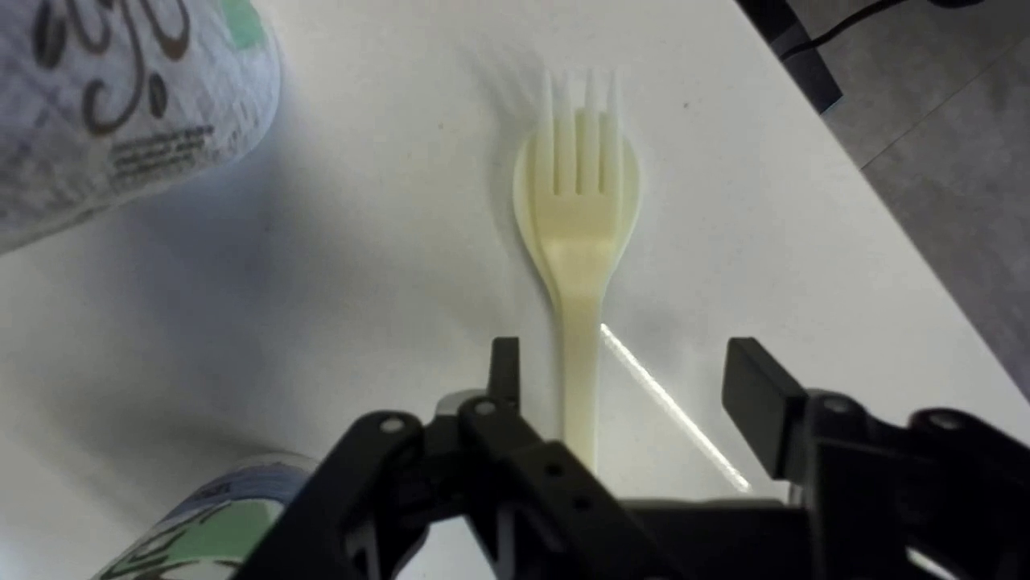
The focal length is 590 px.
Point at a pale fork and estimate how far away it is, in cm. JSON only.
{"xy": [578, 271], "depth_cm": 17.2}
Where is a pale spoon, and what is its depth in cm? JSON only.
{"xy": [632, 181], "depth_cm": 17.0}
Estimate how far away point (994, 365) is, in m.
0.187
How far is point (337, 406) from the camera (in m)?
0.192
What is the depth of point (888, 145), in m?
1.013
